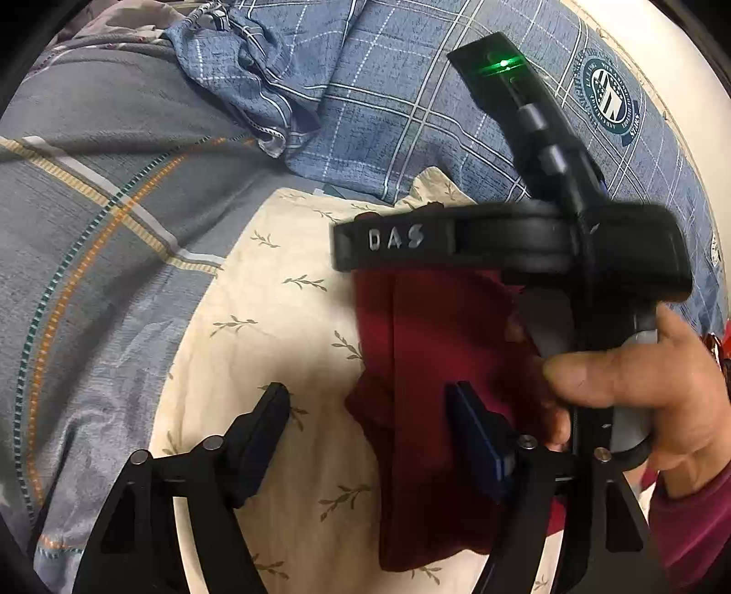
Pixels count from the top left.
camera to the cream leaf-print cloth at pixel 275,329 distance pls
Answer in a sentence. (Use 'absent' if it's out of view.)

The camera's distance to the cream leaf-print cloth at pixel 275,329 comes out to 144 millimeters.

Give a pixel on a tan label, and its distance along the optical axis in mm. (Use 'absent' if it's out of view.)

absent

